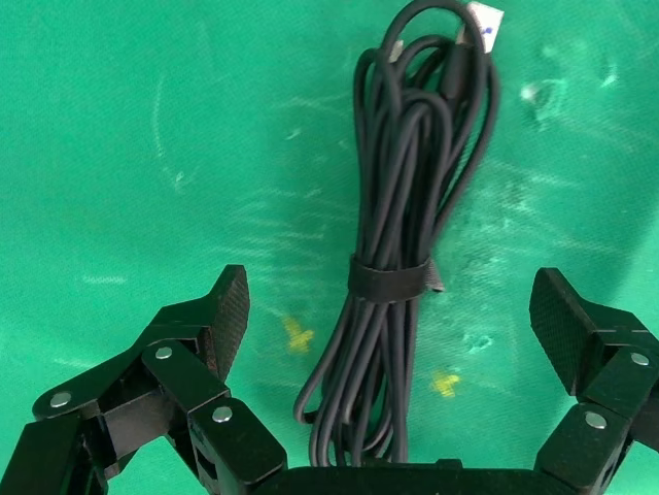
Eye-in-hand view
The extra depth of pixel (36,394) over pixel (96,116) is 3.5 cm.
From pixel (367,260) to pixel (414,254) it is 1.7 cm.
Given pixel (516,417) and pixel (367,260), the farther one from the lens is pixel (516,417).
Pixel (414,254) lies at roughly 15.3 cm from the camera.
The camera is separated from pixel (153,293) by 18.8 cm.
